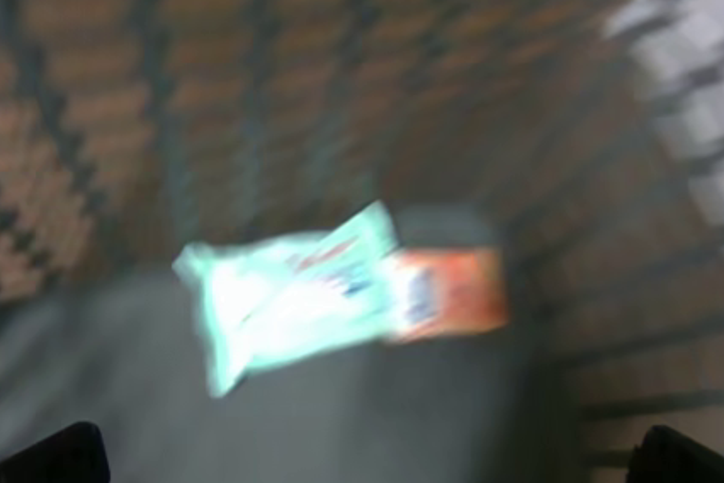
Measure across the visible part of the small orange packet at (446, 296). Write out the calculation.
Real size ≈ 5.2 cm
Edge pixels: (443, 250), (450, 333)
Size in pixels = √((450 − 443)² + (333 − 250)²) = 83 px
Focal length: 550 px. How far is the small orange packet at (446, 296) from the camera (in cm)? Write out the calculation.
Depth = focal length × real size / size in pixels = 550 × 5.2 / 83 = 34.5 cm
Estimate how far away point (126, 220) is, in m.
0.270
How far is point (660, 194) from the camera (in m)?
0.279
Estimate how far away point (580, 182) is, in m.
0.323
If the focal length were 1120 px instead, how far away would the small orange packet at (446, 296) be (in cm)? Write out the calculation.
Depth = focal length × real size / size in pixels = 1120 × 5.2 / 83 = 70.2 cm
